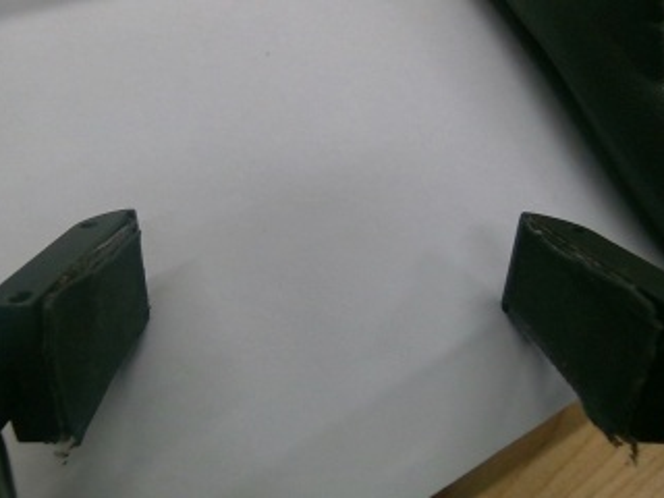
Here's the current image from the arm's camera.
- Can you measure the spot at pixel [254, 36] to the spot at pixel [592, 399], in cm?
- 15.0 centimetres
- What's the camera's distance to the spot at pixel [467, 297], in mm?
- 109 millimetres
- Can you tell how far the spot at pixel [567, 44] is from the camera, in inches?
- 5.4 inches
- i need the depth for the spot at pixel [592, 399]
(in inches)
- 3.0 inches
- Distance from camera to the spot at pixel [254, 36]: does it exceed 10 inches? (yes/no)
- No
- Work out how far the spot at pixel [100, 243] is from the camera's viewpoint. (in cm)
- 7.7 centimetres
